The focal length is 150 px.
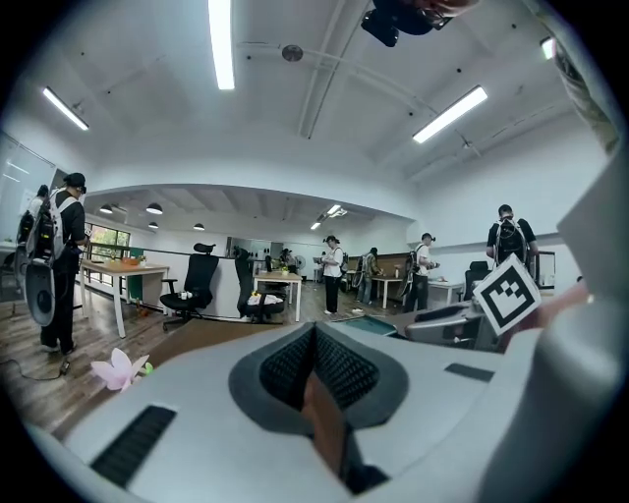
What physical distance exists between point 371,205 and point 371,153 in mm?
1276

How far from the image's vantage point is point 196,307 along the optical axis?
146.8cm

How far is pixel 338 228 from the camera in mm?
5814

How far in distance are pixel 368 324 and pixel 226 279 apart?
2.100 metres

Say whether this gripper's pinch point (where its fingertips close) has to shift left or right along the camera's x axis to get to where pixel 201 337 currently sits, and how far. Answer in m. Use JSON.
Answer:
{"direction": "left", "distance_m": 0.352}

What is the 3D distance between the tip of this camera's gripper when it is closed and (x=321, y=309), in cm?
332.2

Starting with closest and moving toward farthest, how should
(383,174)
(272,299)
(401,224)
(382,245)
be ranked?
(272,299), (383,174), (401,224), (382,245)

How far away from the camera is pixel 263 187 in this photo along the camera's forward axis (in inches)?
87.53

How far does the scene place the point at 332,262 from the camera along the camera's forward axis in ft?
9.758

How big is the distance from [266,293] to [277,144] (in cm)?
249.8

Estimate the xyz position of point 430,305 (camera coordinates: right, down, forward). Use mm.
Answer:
(2678, 1259, 2758)

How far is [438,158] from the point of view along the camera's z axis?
213.0cm

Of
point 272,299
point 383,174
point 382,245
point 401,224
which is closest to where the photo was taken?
point 272,299

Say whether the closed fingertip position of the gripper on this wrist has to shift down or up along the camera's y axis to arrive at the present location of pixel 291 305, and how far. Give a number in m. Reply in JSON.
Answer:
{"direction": "down", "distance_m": 1.255}

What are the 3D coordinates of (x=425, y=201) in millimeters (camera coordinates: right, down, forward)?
(2624, -1139, 2929)

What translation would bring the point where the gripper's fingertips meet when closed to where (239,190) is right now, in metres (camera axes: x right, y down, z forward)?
(-1.269, -1.075, 2.157)

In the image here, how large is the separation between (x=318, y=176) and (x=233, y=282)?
2245 mm

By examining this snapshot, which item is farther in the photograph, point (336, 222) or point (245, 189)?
point (336, 222)

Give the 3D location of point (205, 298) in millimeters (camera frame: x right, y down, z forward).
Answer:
(-1367, 612, 1595)

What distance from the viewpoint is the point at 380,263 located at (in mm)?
4591

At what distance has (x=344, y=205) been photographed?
9.120ft

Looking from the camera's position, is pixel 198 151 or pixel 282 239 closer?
pixel 198 151

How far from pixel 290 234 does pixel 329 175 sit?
10.278ft

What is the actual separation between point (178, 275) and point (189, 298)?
567mm

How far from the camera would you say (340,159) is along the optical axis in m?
2.628

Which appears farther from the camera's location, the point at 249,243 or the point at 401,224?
the point at 249,243

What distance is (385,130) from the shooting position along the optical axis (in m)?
2.133
